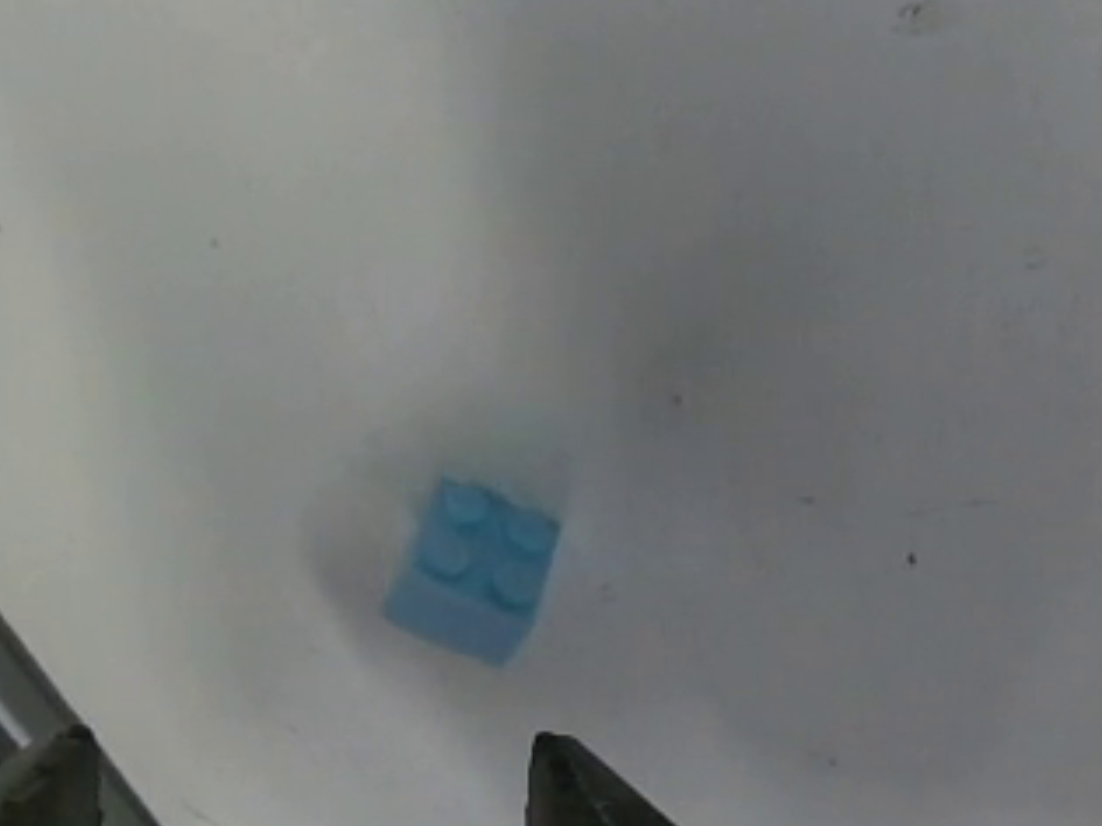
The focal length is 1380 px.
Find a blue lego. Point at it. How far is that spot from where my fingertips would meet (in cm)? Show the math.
Where the fingertips would meet: pixel (307, 763), depth ≈ 14.9 cm
Blue lego: pixel (463, 596), depth ≈ 15.4 cm
Ahead = object depth - fingertip depth = 15.4 - 14.9 = 0.5 cm
Right of the fingertips ≈ 1.7 cm
Down from the fingertips ≈ -1.8 cm
Straight-line distance = √(ahead² + right² + down²) = √(0.5² + 1.7² + (-1.8)²) = 2.5 cm
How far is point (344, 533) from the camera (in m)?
0.175
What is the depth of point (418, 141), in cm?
12.9
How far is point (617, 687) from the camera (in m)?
0.182
